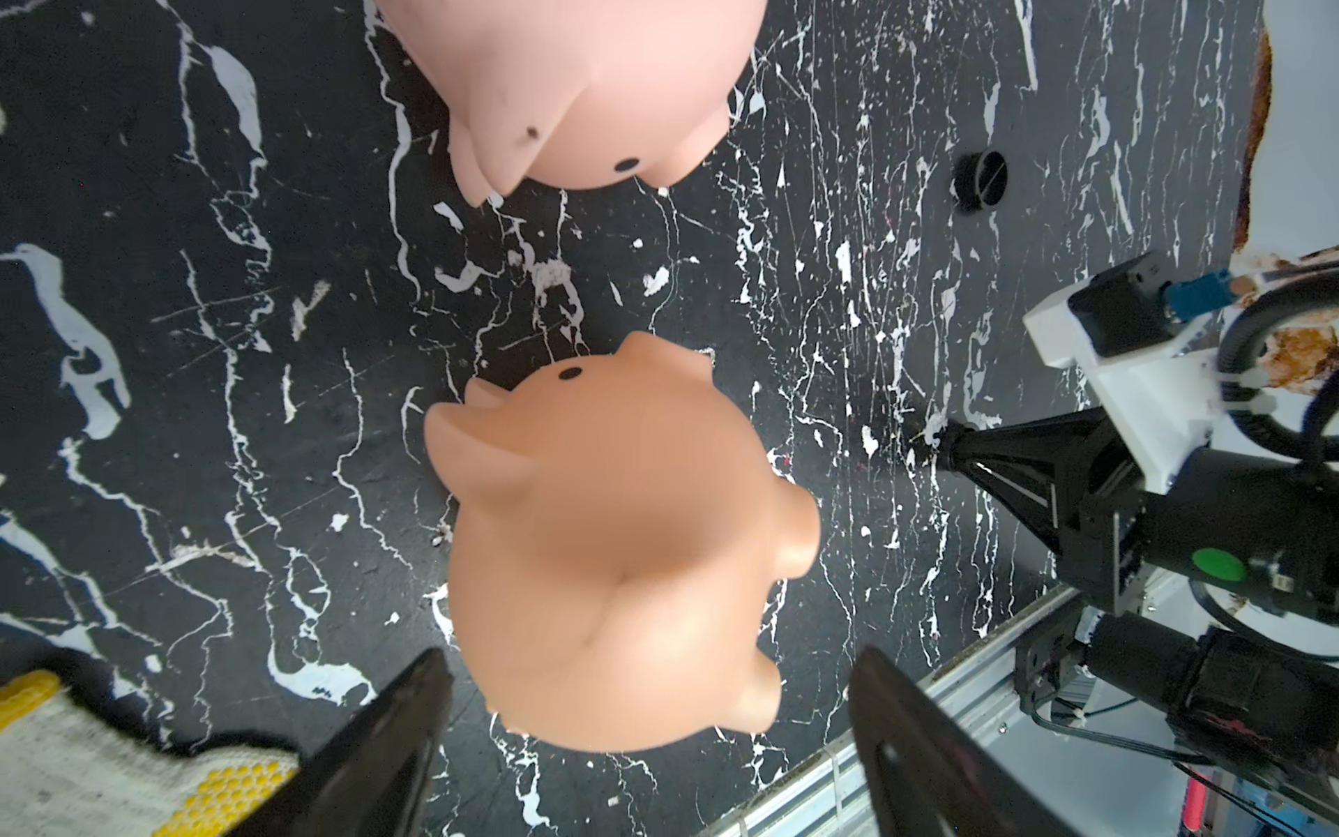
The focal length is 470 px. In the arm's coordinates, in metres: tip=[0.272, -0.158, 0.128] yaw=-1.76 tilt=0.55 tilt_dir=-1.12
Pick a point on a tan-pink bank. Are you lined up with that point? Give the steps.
Tan-pink bank: pixel (634, 527)
Where the gripper would land: (626, 633)
Error right in the picture ~ 0.005 m
Error up in the picture ~ 0.021 m
Picture right, in the arm's axes = (cos(yaw), sin(yaw)) = (cos(-1.76), sin(-1.76)) = (-0.188, -0.982)
Picture up, in the arm's axes = (-sin(yaw), cos(yaw)) = (0.982, -0.188)
Move = error right * picture right + error up * picture up = 0.005 * (-0.188, -0.982) + 0.021 * (0.982, -0.188) = (0.020, -0.009) m
Goal = tip + move = (0.272, -0.158) + (0.020, -0.009) = (0.292, -0.167) m
Length of the move = sqrt(0.020**2 + (-0.009)**2) = 0.022 m
Lined up (within 0.02 m)? 0.022 >= 0.02, so no
